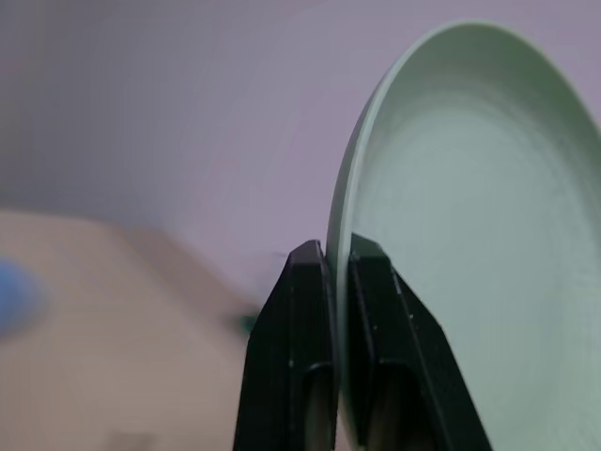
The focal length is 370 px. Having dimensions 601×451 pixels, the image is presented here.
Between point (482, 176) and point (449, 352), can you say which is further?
point (482, 176)

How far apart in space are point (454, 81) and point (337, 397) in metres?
0.119

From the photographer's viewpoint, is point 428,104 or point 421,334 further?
point 428,104

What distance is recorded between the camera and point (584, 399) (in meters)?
0.151

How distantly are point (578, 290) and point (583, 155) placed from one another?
2.48 inches

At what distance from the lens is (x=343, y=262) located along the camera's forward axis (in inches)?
3.00

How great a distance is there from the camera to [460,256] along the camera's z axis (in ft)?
0.432

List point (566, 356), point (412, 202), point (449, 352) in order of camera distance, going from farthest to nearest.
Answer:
1. point (566, 356)
2. point (412, 202)
3. point (449, 352)

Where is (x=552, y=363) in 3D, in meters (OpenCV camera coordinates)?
(0.107, 0.057, 0.153)

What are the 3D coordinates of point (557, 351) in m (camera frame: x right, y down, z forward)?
(0.111, 0.053, 0.156)

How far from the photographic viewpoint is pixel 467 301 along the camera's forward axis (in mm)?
131

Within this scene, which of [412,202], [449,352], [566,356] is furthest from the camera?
[566,356]

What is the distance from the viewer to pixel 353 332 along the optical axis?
69 millimetres

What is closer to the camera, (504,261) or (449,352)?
(449,352)

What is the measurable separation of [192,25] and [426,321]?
0.965 metres

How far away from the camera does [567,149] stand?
0.170 metres

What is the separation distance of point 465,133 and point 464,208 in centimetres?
2.9

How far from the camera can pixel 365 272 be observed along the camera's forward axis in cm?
7.2

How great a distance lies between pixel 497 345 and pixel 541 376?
3.0 cm

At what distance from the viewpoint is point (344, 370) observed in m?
0.071

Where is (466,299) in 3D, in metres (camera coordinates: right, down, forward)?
(0.060, 0.026, 0.130)

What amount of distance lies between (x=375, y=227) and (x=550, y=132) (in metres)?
0.113

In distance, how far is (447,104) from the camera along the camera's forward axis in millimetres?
135
